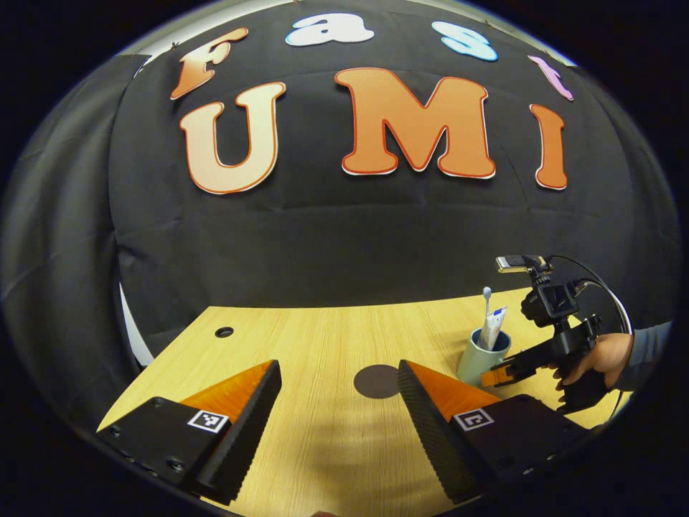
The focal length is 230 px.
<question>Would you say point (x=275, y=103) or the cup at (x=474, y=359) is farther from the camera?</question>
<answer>point (x=275, y=103)</answer>
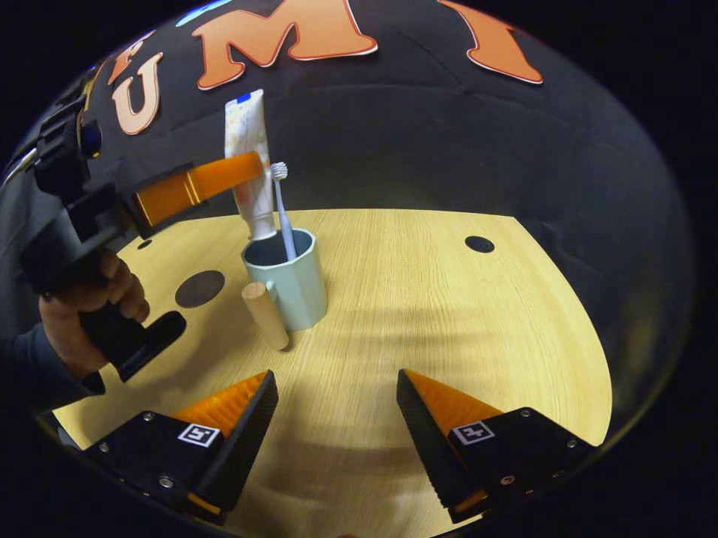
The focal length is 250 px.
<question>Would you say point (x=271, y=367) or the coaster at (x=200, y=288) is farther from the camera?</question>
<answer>coaster at (x=200, y=288)</answer>
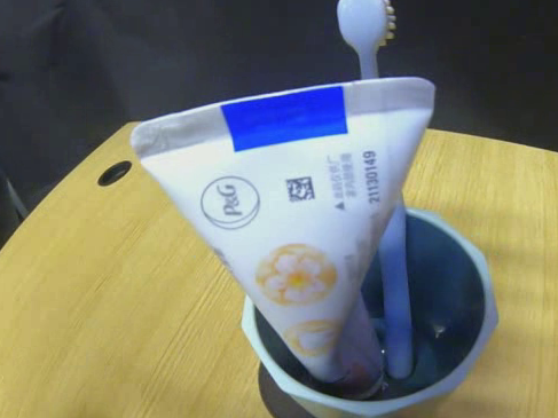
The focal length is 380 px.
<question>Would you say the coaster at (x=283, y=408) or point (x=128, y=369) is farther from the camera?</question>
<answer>point (x=128, y=369)</answer>
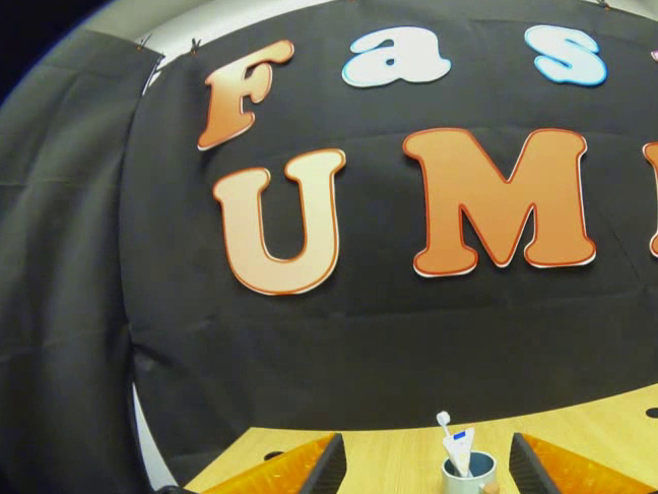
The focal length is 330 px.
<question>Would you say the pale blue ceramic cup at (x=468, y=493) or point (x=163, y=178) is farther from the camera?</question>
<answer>point (x=163, y=178)</answer>
